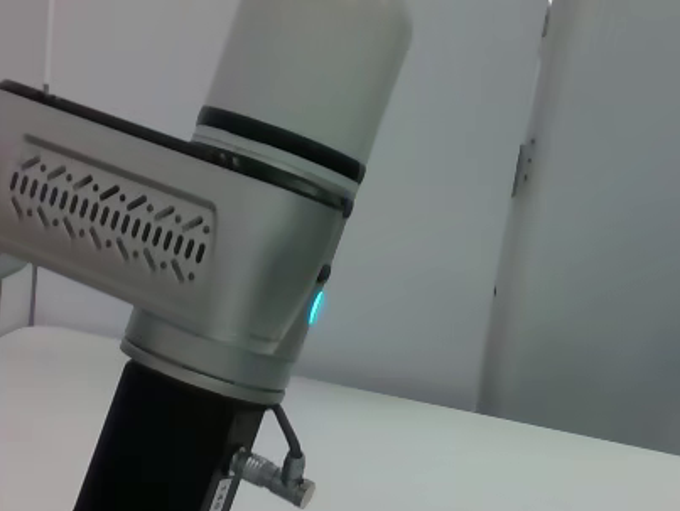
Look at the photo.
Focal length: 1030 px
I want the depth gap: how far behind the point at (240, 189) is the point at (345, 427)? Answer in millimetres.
467 millimeters
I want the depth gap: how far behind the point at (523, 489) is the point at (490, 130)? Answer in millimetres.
133 millimeters
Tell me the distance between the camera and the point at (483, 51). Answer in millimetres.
799 millimeters
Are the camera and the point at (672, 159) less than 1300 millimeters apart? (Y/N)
Y
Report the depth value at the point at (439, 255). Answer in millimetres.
832 millimeters
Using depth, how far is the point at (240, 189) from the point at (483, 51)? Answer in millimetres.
561 millimeters
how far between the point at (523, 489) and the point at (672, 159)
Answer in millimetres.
308 millimeters
